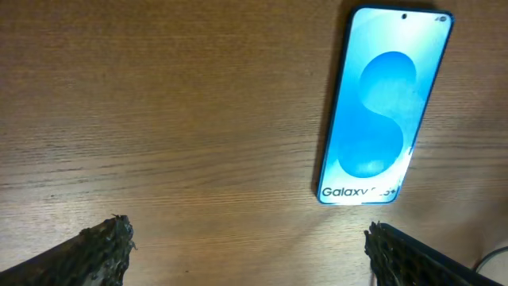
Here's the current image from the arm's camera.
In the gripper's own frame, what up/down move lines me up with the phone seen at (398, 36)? The gripper should go 6.0 centimetres up.
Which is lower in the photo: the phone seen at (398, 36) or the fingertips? In the photo, the fingertips appear lower than the phone seen at (398, 36).
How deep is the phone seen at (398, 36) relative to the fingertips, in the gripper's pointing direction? 12.2 centimetres from the fingertips.
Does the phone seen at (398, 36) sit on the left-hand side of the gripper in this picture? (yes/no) no
